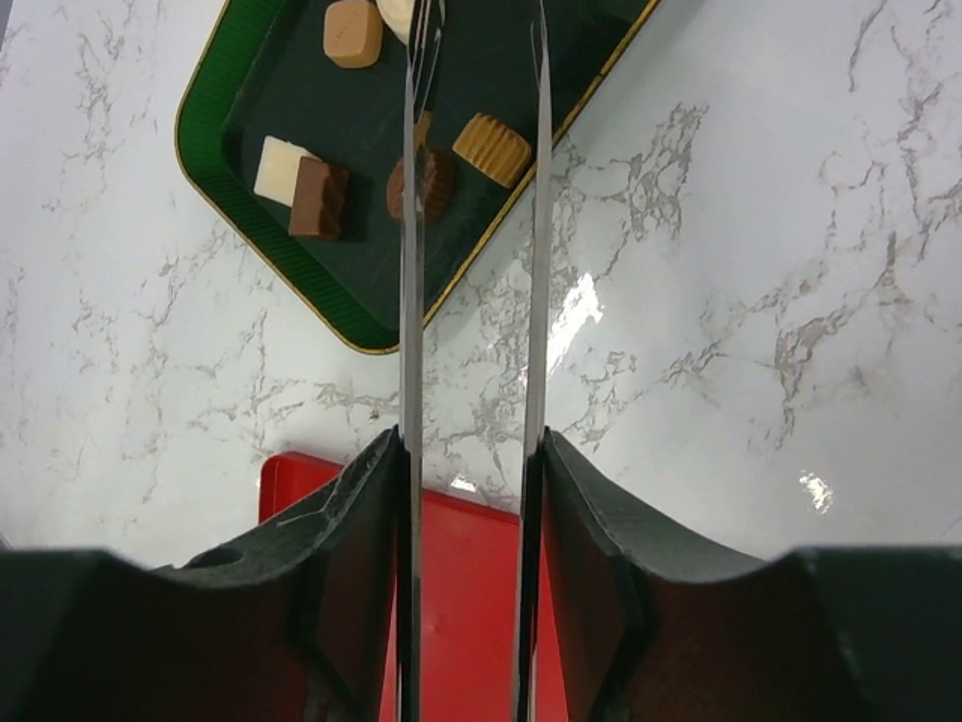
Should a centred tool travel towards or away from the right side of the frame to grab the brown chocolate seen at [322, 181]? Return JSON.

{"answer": "away from"}

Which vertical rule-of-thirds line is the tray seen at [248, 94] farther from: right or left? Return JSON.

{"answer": "right"}

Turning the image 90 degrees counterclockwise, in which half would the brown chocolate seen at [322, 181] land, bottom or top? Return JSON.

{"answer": "bottom"}

